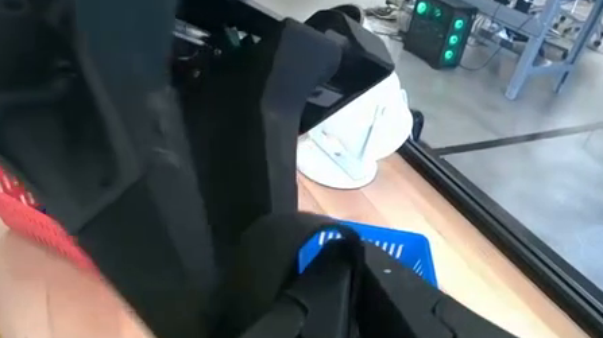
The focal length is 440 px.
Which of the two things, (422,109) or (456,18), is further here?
(456,18)

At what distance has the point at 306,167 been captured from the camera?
53.1 centimetres

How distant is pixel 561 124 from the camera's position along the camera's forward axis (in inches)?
111.50

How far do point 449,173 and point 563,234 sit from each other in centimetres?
165.2

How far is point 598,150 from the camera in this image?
2.599 meters

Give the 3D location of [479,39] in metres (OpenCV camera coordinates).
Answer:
(1.501, -1.088, 3.665)

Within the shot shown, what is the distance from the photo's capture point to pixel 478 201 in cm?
51.0

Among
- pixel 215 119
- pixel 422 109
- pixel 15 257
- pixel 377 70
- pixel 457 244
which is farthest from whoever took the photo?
pixel 422 109

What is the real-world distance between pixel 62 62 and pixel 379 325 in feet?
0.268

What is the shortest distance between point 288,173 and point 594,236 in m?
2.218

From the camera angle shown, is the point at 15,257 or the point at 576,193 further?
the point at 576,193

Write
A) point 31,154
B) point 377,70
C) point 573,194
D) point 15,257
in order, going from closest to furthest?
point 31,154 → point 377,70 → point 15,257 → point 573,194

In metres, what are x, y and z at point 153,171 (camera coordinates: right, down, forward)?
(-0.027, 0.001, 0.080)

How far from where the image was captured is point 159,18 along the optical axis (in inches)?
3.33

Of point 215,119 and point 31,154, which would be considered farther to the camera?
point 215,119

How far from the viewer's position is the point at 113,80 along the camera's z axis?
79 millimetres

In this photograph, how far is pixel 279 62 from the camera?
0.372 ft

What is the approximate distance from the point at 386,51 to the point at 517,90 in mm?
3399

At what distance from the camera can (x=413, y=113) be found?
628 millimetres

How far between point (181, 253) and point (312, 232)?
32mm

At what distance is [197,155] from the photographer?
12.2 centimetres

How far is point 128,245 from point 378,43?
0.377 feet

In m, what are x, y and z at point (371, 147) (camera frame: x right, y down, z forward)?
(0.079, -0.024, 0.491)
